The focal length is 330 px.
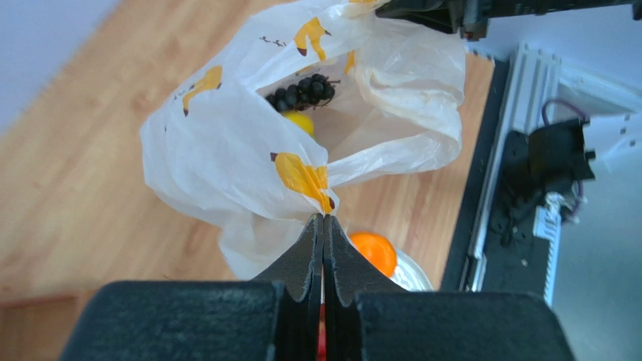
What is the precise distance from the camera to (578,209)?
1.777ft

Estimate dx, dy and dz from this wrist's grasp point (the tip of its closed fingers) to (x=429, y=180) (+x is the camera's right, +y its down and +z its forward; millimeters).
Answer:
(172, -24, 389)

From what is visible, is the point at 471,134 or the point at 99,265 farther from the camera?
the point at 471,134

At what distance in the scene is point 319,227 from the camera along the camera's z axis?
0.127 metres

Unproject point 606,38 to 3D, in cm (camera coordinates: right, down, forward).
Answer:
(51.6, -26.7, 59.3)

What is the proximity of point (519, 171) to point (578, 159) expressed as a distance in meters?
0.109

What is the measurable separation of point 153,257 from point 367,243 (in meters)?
0.299

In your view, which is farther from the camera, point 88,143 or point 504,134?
point 504,134

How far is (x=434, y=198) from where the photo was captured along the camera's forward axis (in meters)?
0.529

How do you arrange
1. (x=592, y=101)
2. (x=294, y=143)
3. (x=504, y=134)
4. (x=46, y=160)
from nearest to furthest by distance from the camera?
(x=294, y=143) < (x=46, y=160) < (x=504, y=134) < (x=592, y=101)

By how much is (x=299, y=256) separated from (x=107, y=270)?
0.464 m

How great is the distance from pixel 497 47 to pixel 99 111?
753 millimetres

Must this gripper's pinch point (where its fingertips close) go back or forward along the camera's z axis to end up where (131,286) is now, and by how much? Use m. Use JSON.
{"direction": "back", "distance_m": 0.116}

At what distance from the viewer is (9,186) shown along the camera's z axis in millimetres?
465

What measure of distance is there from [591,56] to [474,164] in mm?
349

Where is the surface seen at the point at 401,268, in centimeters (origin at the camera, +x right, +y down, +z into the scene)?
(11.1, 12.5, 47.4)

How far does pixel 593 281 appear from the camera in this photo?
1.653 feet

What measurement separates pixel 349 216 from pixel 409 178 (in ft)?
0.398

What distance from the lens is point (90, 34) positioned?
564 millimetres

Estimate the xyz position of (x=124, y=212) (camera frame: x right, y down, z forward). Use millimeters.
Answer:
(-293, 42, 470)

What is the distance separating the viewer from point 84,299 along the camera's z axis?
1.276ft

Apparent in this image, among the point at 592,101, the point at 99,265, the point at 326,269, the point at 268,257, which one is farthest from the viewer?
the point at 592,101

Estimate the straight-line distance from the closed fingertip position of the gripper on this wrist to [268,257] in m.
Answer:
0.053

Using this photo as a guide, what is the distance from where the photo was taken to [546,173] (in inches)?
17.23

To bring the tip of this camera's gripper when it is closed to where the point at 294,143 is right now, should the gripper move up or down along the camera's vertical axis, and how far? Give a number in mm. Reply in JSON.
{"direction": "up", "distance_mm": 38}

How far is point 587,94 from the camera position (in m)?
0.633
